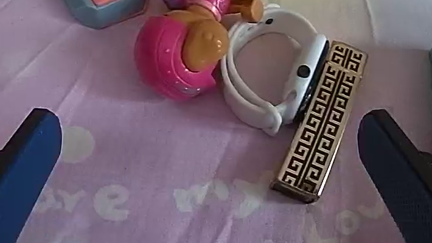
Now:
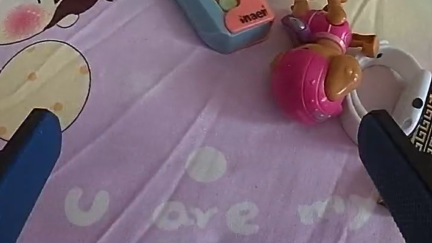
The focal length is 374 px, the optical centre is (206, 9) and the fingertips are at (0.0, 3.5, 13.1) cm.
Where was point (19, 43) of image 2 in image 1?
out of view
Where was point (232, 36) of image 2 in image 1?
[98, 9]
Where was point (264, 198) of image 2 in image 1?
[135, 181]
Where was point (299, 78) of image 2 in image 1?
[154, 47]
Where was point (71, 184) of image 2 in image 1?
out of view
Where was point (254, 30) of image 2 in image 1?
[124, 2]
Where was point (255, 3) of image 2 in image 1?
out of view
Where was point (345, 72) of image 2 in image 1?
[203, 38]
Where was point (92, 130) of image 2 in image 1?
out of view
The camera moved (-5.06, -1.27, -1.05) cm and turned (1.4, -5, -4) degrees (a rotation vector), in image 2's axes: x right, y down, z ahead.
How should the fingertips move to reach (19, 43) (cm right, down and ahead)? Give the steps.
Same point in image 1: out of view, so can't triangulate
Depth ≈ 20.4 cm
Right of the camera ≈ -11.3 cm
Down from the camera ≈ 2.1 cm
From the fingertips = (right, down, depth) − fingertips = (-11.3, 2.1, 20.4) − (0.0, 3.5, 13.1) = (-11.3, -1.4, 7.3) cm
Between the fingers? no
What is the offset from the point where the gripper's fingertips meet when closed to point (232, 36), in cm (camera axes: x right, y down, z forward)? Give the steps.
Same point in image 1: (98, 9)
Lens distortion: small
Corrected for the turn = (98, 9) rotated by (-1.4, 5, 4) degrees = (132, 12)
Shift in x = 132 − 232 = -100 px
Pixels from centre = 132 − 206 = -74 px
Depth = (focal length × move right − pixels from centre × move ahead) / shift = (374 × (-5.06) − (-74) × (-1.05)) / (-100) = (-1892.44 − 77.7) / (-100) = -1970.14 / (-100) = 19.7 cm
Right of the camera = (x − centre x) × depth / focal length = (232 − 206) × 19.7 / 374 = 1.4 cm
Down from the camera = (y − centre y) × depth / focal length = (36 − 9) × 19.7 / 374 = 1.4 cm
From the fingertips = (right, down, depth) − fingertips = (1.4, 1.4, 19.7) − (0.0, 3.5, 13.1) = (1.4, -2.1, 6.6) cm
Between the fingers? no
